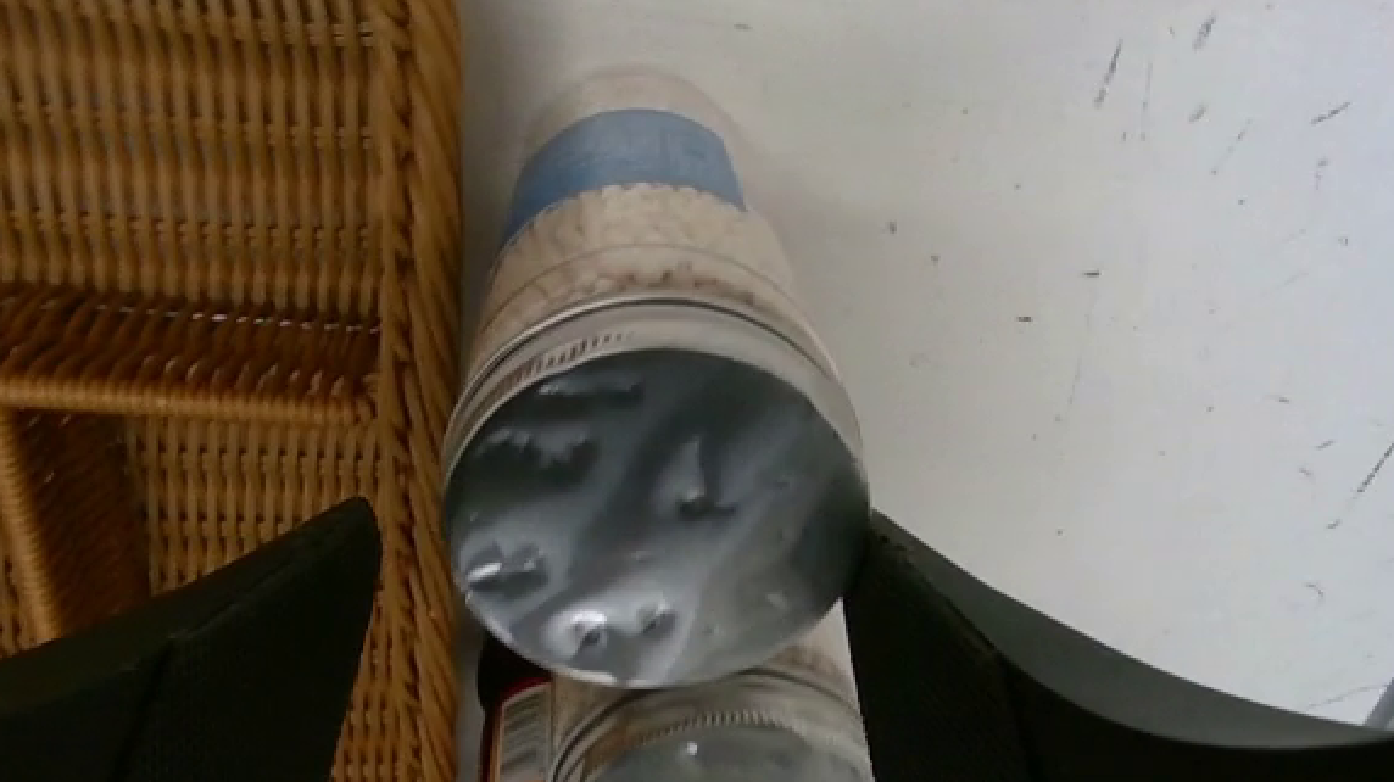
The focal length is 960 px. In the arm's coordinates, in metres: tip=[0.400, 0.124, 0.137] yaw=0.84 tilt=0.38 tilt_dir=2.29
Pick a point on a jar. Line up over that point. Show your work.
Jar: pixel (659, 490)
Where the gripper would land: (605, 524)
Error right in the image: about 0.007 m
Error up in the image: about 0.021 m
Image right, in the arm's axes = (cos(yaw), sin(yaw)) = (cos(0.84), sin(0.84)) = (0.667, 0.745)
Image up, in the arm's axes = (-sin(yaw), cos(yaw)) = (-0.745, 0.667)
Move = error right * image right + error up * image up = 0.007 * (0.667, 0.745) + 0.021 * (-0.745, 0.667) = (-0.011, 0.019) m
New position = tip + move = (0.400, 0.124) + (-0.011, 0.019) = (0.389, 0.143) m
Distance to move = sqrt((-0.011)^2 + 0.019^2) = 0.022 m
Lined up before the move (within 0.02 m)? 0.022 >= 0.02, so no
